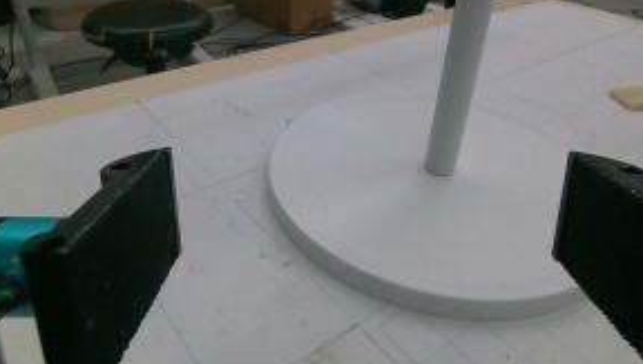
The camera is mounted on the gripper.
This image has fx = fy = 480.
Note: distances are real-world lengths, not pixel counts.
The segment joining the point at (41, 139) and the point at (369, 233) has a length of 0.227 m.
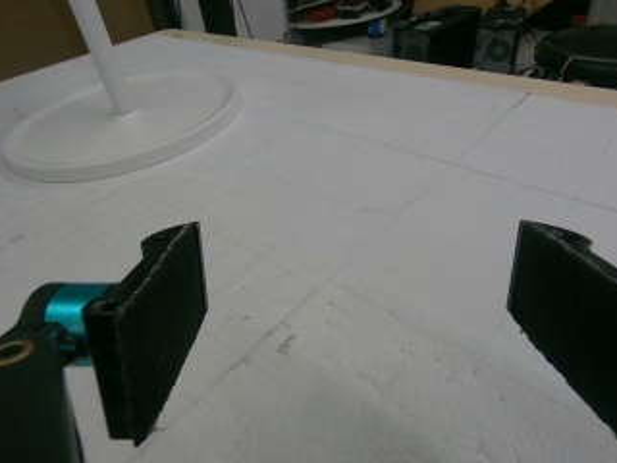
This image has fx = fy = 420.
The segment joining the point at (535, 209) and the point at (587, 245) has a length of 0.149 m.
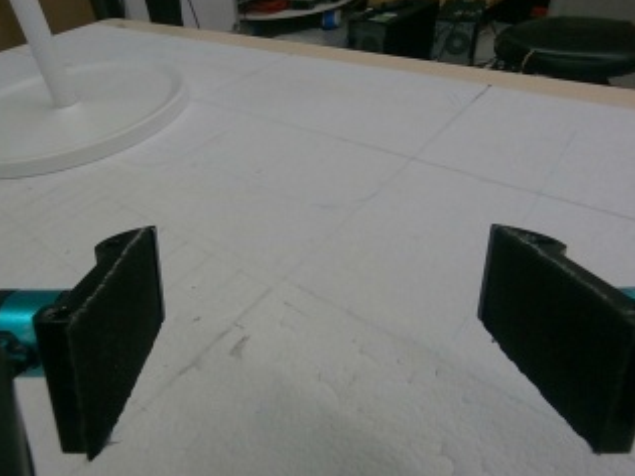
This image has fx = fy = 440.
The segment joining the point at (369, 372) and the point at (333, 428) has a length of 0.025 m.
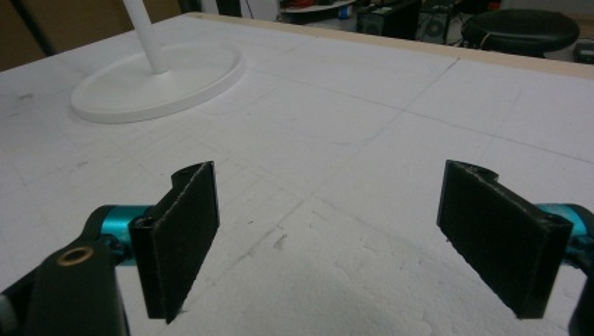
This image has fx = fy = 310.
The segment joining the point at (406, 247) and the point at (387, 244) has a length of 0.010 m.
